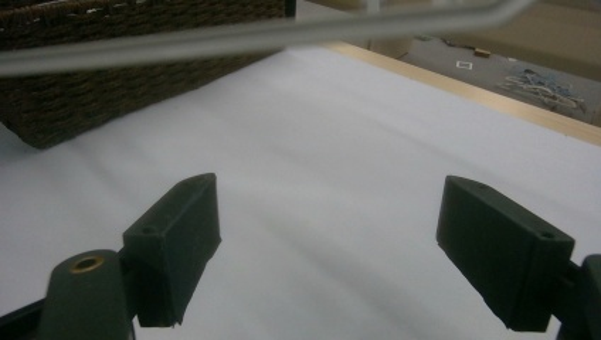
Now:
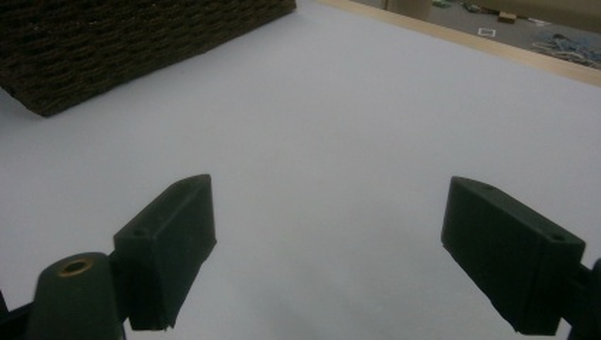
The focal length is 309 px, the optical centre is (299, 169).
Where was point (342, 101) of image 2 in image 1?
[327, 140]
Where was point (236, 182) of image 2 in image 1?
[226, 218]
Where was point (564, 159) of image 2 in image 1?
[526, 200]
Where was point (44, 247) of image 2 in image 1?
[38, 283]
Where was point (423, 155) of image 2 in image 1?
[400, 194]
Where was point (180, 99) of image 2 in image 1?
[174, 135]
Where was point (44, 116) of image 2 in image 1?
[39, 149]
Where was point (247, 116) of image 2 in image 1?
[238, 153]
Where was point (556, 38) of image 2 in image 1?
[527, 73]
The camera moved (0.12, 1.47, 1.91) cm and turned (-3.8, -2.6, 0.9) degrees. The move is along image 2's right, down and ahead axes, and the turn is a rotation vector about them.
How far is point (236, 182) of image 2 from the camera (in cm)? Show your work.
In image 1: (226, 218)
Lens distortion: small
Corrected for the turn = (226, 218) rotated by (3.8, 2.6, -0.9) degrees = (242, 198)
Disparity in y = 198 - 182 = 16 px
Pixels from centre = 198 - 169 = 29 px
Depth = (focal length * move down - pixels from centre * move ahead) / disparity = (309 * 1.47 - 29 * 1.91) / 16 = (454.23 - 55.39) / 16 = 398.84 / 16 = 24.9 cm
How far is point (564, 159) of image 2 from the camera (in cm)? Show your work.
In image 1: (526, 200)
Lens distortion: small
Corrected for the turn = (526, 200) rotated by (3.8, 2.6, -0.9) degrees = (548, 176)
Disparity in y = 176 - 159 = 17 px
Pixels from centre = 176 - 169 = 7 px
Depth = (focal length * move down - pixels from centre * move ahead) / disparity = (309 * 1.47 - 7 * 1.91) / 17 = (454.23 - 13.37) / 17 = 440.86 / 17 = 25.9 cm
